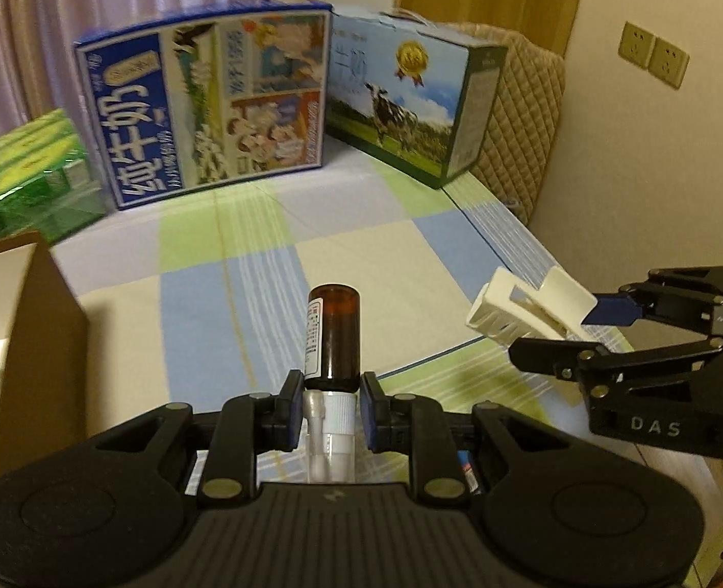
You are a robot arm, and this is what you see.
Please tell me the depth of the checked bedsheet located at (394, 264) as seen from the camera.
15.6in
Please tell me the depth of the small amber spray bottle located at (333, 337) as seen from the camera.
5.9in
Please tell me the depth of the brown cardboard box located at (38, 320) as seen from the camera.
7.6in
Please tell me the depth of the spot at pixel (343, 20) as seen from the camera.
16.3in
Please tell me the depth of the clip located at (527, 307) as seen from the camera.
7.4in
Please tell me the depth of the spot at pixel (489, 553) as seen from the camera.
1.8in
